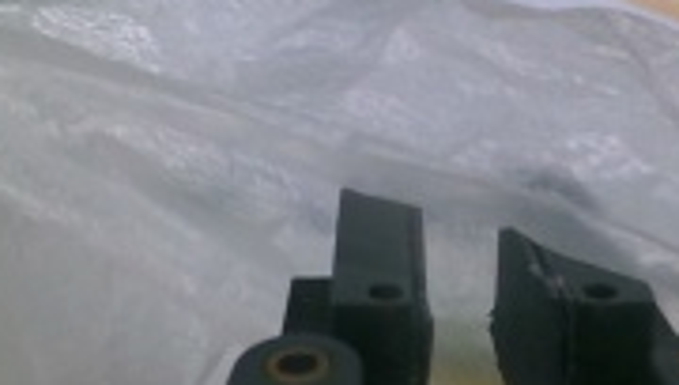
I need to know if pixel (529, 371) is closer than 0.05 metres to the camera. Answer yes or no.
No.
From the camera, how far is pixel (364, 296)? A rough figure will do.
About 8 centimetres.
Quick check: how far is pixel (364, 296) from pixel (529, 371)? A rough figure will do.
About 2 centimetres.
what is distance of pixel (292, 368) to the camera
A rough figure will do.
About 7 centimetres.
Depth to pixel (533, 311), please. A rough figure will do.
About 8 centimetres.
